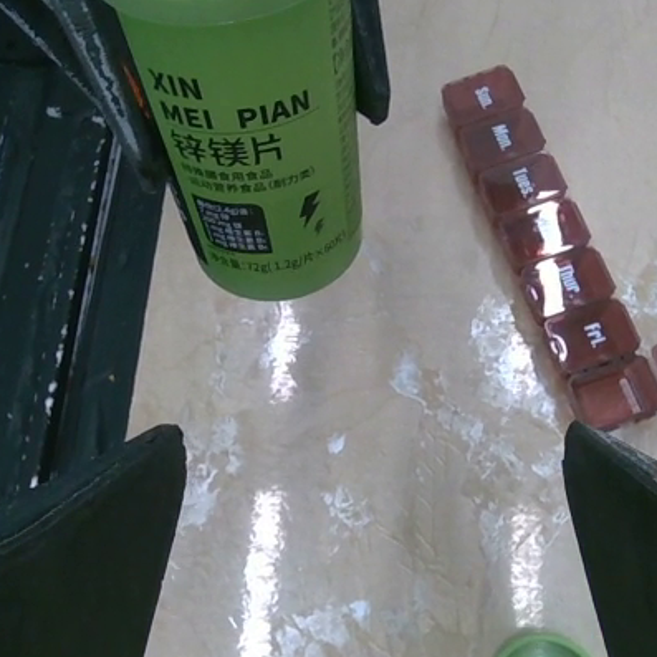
- If someone blew on the maroon lid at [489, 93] from the side facing away from the middle of the photo, which way would it drift in the image, left or right?
- left
- To keep clear of the maroon lid, should the operator jog the gripper to the right or left, as seen in the camera image?
- left
